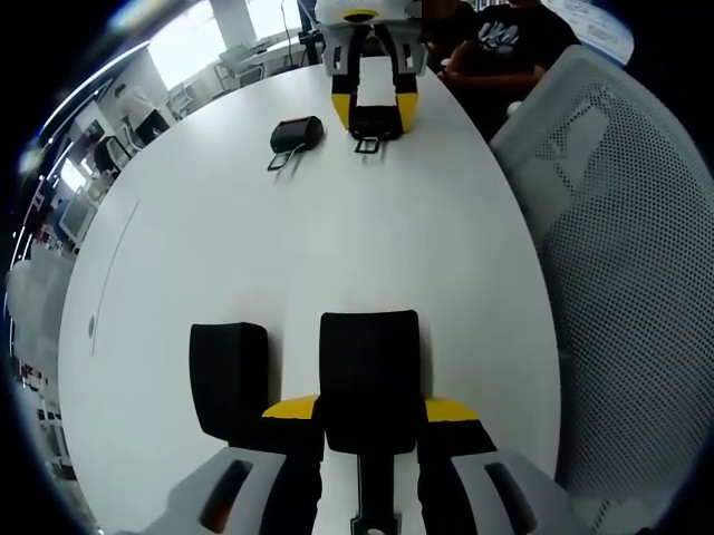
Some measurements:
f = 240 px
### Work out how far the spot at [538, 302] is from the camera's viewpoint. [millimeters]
132 mm

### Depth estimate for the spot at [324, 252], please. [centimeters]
16.3 cm

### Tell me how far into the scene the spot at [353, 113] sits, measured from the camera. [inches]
8.0 in

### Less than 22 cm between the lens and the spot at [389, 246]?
Yes

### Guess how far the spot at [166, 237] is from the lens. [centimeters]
20.0 cm

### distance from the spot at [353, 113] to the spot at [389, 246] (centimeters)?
16.5 cm

